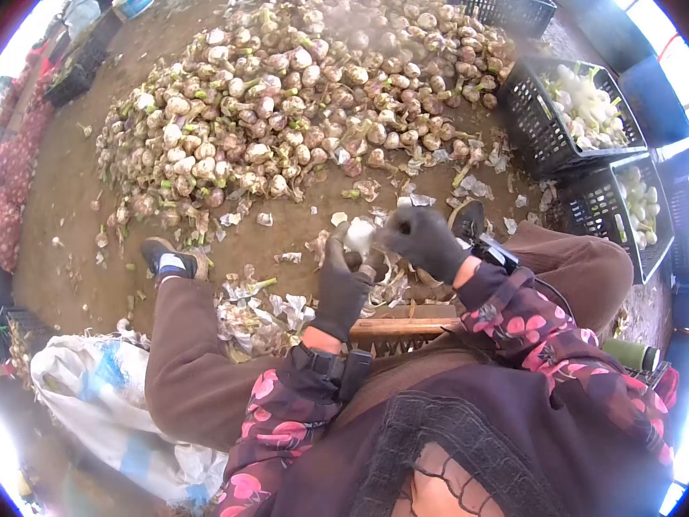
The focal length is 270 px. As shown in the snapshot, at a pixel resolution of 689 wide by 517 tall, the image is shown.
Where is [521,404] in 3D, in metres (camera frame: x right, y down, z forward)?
(0.136, 0.111, 0.147)

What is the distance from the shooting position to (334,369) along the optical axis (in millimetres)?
321

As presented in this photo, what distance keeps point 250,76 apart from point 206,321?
0.613 meters

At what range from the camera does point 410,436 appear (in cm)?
18.0

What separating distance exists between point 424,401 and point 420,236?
19.7cm

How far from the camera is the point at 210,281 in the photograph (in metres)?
0.630

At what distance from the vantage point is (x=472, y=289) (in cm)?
31.4

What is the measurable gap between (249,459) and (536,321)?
0.392 meters

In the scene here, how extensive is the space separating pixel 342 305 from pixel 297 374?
4.06 inches

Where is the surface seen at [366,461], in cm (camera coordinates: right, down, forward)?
(1.8, 16.0, 16.4)

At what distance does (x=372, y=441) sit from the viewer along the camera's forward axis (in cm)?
18.0

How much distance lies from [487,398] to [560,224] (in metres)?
0.758

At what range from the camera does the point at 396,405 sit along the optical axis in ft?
0.662

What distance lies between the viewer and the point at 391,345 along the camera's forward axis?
467mm

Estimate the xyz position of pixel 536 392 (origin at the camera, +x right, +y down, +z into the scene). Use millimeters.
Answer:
(151, 104, 148)

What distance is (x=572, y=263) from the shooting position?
0.313 meters

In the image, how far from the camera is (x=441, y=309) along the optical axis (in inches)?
23.56
